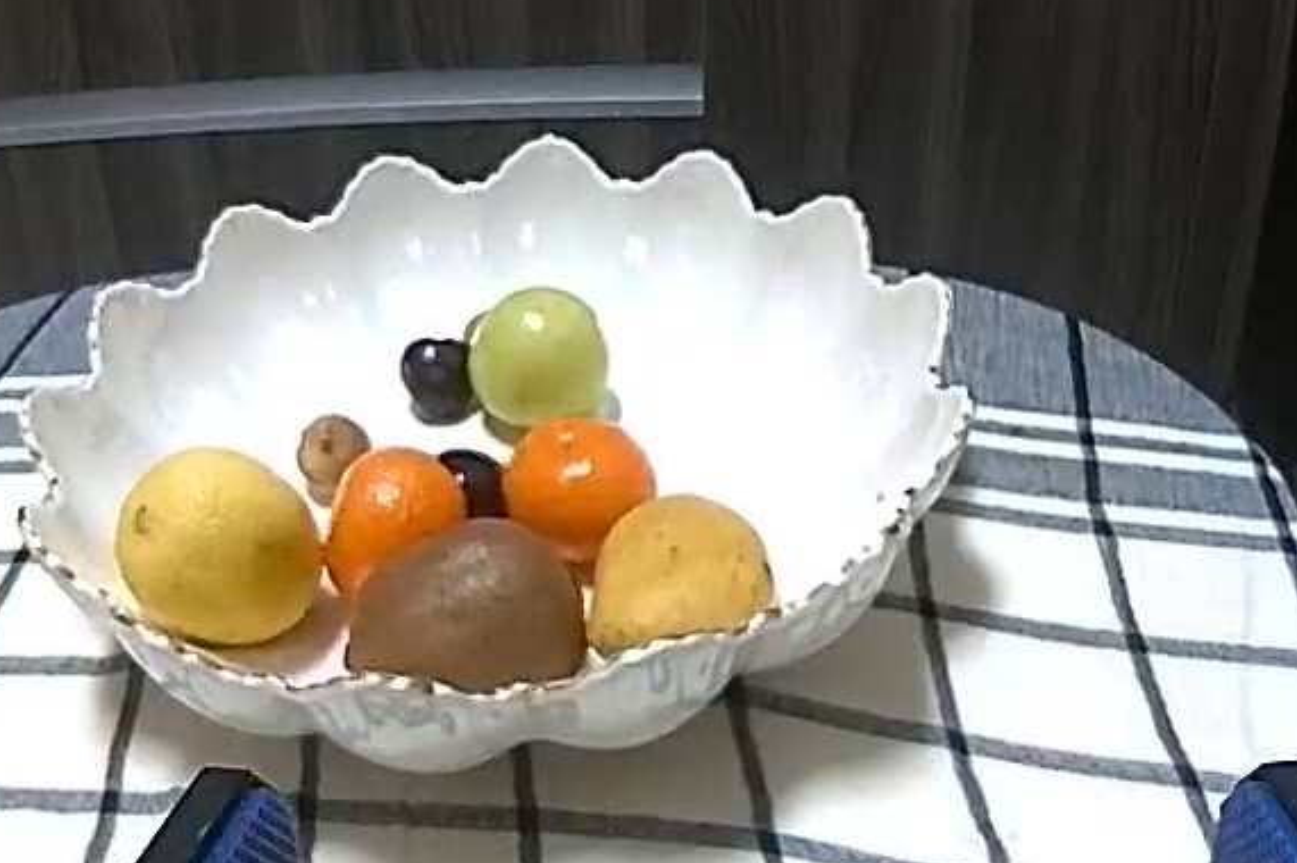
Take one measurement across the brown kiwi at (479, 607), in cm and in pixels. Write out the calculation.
Actual span ≈ 6.1 cm
Edges: (350, 607), (584, 607)
Span in the image = 584 - 350 = 234 px
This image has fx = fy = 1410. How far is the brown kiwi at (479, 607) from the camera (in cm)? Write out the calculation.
Depth = focal length × actual span / span in the image = 1410 × 6.1 / 234 = 36.8 cm
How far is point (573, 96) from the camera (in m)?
0.933
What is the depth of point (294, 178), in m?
0.962
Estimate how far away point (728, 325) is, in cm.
49.8
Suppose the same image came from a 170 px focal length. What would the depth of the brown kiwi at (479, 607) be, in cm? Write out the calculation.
Depth = focal length × actual span / span in the image = 170 × 6.1 / 234 = 4.4 cm
